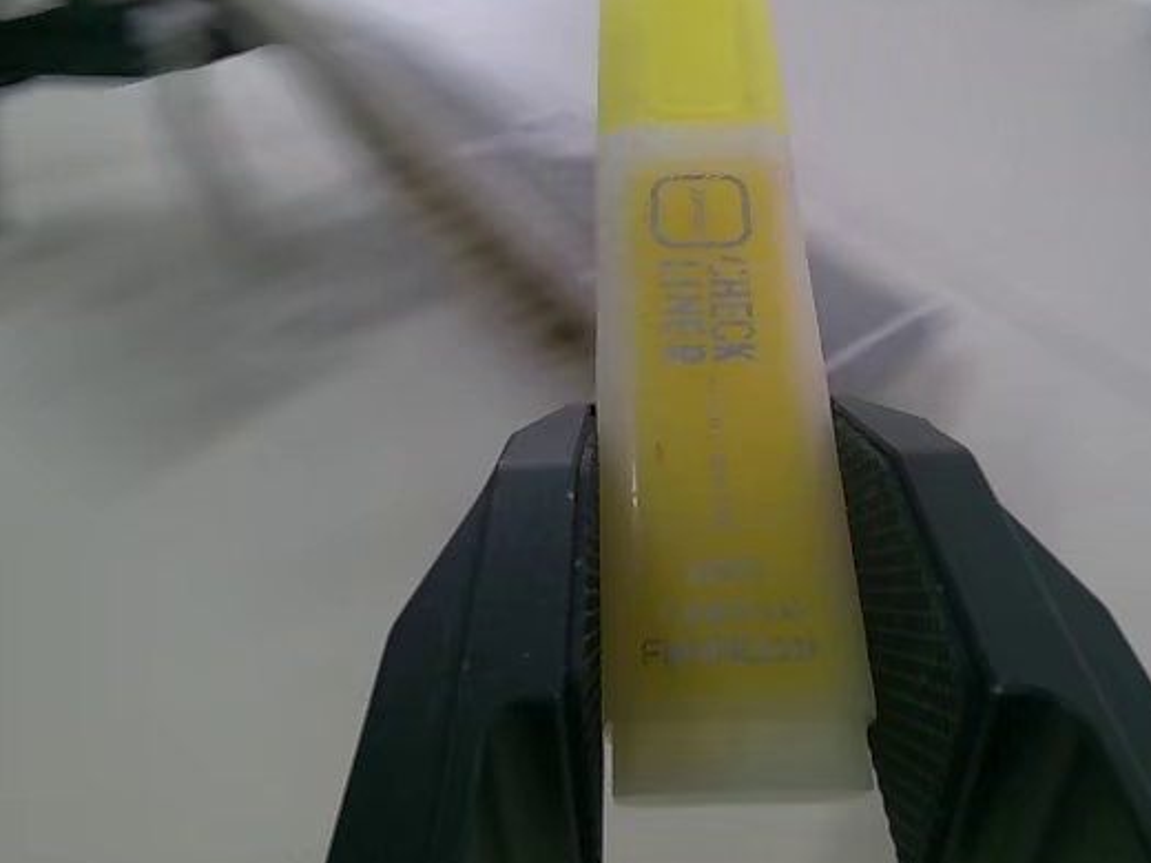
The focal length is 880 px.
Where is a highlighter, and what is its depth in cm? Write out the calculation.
Pixel: (709, 339)
Edge pixels: (597, 381), (825, 374)
Span in the image = √((825 − 597)² + (381 − 374)²) = 228 px
Actual span ≈ 2.3 cm
Distance = focal length × actual span / span in the image = 880 × 2.3 / 228 = 8.9 cm
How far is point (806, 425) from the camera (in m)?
0.086
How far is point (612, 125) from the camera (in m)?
0.108
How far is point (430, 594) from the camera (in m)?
0.066
